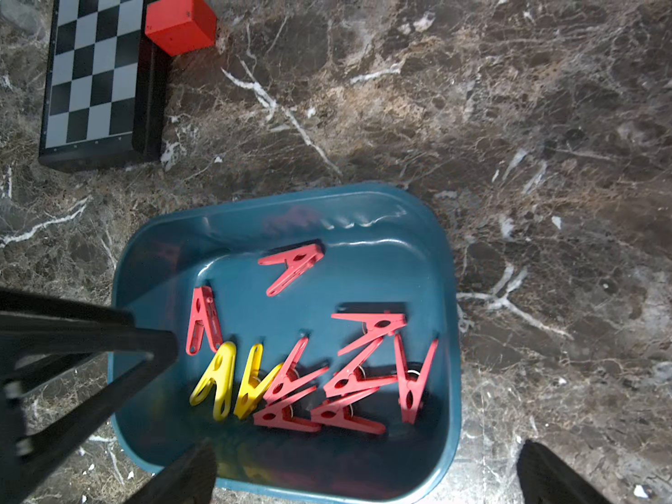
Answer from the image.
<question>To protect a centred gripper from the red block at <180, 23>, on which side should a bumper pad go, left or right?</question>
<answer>left</answer>
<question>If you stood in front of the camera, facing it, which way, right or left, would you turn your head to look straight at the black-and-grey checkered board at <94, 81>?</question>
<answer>right</answer>
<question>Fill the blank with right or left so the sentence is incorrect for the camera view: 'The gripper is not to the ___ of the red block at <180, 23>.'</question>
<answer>right</answer>
